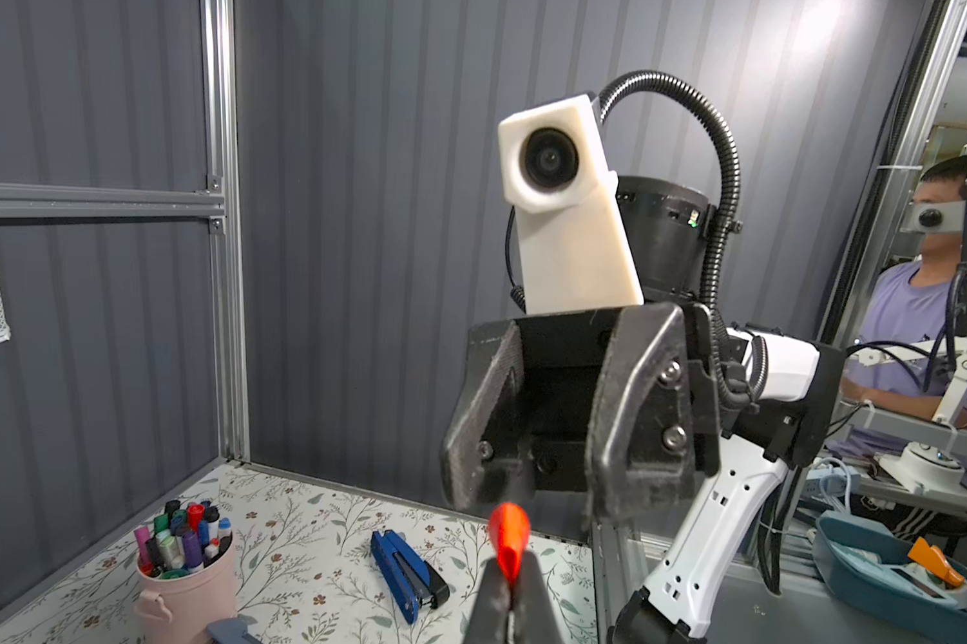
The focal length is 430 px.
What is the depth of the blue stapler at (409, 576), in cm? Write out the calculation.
Real size: about 12.9 cm
Endpoints: (380, 532), (427, 603)
Apparent size = sqrt((427 - 380)^2 + (603 - 532)^2) = 85 px
Depth = focal length * real size / apparent size = 430 * 12.9 / 85 = 65.3 cm
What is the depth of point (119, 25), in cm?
56.5
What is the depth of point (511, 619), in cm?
8.2
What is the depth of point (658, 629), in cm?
44.9
